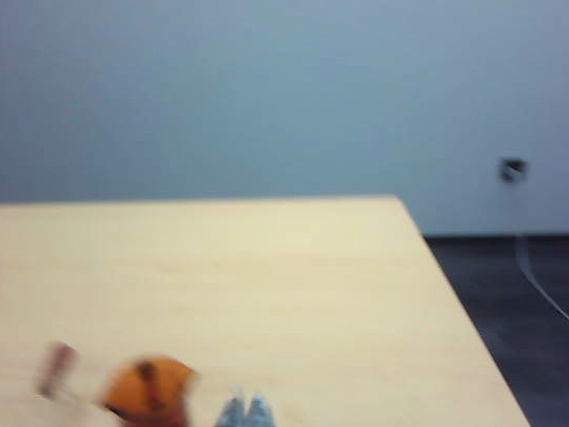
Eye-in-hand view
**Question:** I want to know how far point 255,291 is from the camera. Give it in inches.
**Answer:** approximately 21.7 in

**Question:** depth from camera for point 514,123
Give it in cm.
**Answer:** approximately 182.4 cm

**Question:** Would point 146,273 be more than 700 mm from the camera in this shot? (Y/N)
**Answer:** N

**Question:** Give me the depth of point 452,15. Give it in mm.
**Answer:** approximately 1628 mm

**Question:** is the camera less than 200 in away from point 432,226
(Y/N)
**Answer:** Y

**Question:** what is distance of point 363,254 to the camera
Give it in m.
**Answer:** approximately 0.625 m

